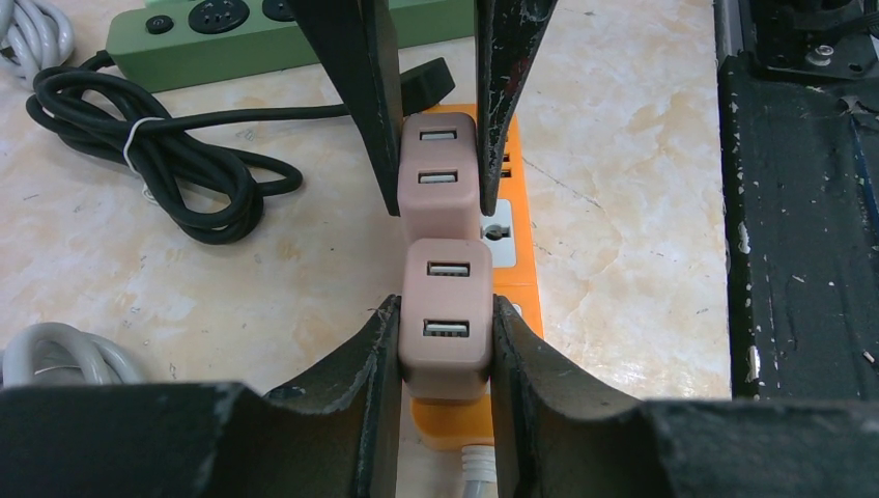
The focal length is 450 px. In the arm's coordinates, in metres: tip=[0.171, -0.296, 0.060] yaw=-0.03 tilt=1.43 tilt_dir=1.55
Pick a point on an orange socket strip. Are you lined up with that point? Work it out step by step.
Orange socket strip: pixel (453, 425)
Going straight down, the gripper lands at: (446, 307)
Gap right in the picture: about 0.001 m
Gap up in the picture: about -0.035 m
Picture right, in the arm's axes = (cos(yaw), sin(yaw)) = (cos(-0.03), sin(-0.03)) = (1.000, -0.030)
Picture up, in the arm's axes = (-sin(yaw), cos(yaw)) = (0.030, 1.000)
Move = gap right * picture right + gap up * picture up = 0.001 * (1.000, -0.030) + (-0.035) * (0.030, 1.000) = (0.000, -0.035) m
Target = tip + move = (0.171, -0.296) + (0.000, -0.035) = (0.171, -0.331) m
Distance to move = sqrt(0.000^2 + (-0.035)^2) = 0.035 m
Lined up (within 0.02 m)? 0.035 >= 0.02, so no
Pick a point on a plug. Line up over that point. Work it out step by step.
Plug: pixel (447, 310)
Going straight down, the gripper lands at: (446, 307)
Gap right in the picture: about 0.002 m
Gap up in the picture: about -0.013 m
Picture right, in the arm's axes = (cos(yaw), sin(yaw)) = (cos(-0.03), sin(-0.03)) = (1.000, -0.030)
Picture up, in the arm's axes = (-sin(yaw), cos(yaw)) = (0.030, 1.000)
Move = gap right * picture right + gap up * picture up = 0.002 * (1.000, -0.030) + (-0.013) * (0.030, 1.000) = (0.002, -0.013) m
Target = tip + move = (0.171, -0.296) + (0.002, -0.013) = (0.173, -0.309) m
Distance to move = sqrt(0.002^2 + (-0.013)^2) = 0.013 m
Lined up before the move (within 0.02 m)? 0.013 < 0.02, so yes
